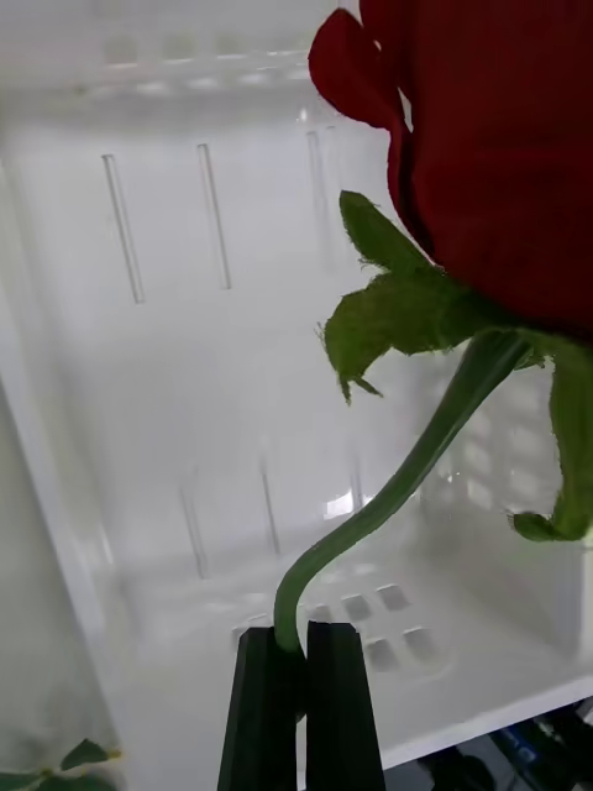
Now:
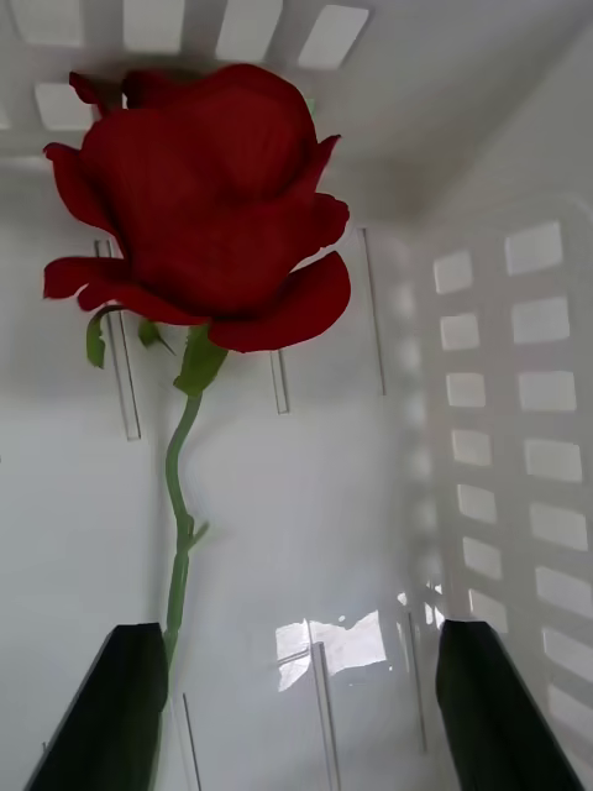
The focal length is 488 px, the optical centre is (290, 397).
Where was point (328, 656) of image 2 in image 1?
[360, 448]
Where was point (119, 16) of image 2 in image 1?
out of view
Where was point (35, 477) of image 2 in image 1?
[168, 312]
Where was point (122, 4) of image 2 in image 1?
out of view
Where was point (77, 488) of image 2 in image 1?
[194, 321]
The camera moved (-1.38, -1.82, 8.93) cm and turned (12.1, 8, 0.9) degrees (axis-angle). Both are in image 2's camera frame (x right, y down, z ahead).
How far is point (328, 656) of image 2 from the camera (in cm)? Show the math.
Same point in image 1: (360, 448)
Lens distortion: small
With the camera's turn undone = (360, 448) rotated by (-12.1, -8, -0.9) degrees = (294, 555)
Disparity in y = 555 - 656 = -101 px
Pixels from centre = 555 - 397 = 158 px
Depth = (focal length * move down - pixels from centre * move ahead) / disparity = (488 * (-1.82) - 158 * 8.93) / (-101) = (-888.16 - 1410.94) / (-101) = -2299.1 / (-101) = 22.8 cm
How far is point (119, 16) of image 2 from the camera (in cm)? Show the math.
Same point in image 1: out of view, so can't triangulate
Depth by eye: about 11.6 cm
